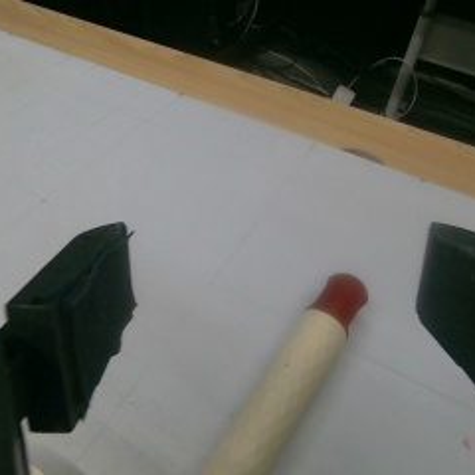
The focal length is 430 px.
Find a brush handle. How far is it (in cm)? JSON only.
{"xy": [282, 386], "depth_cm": 17.3}
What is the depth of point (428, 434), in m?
0.184
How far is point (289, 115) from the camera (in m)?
0.377
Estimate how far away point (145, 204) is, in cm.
26.7
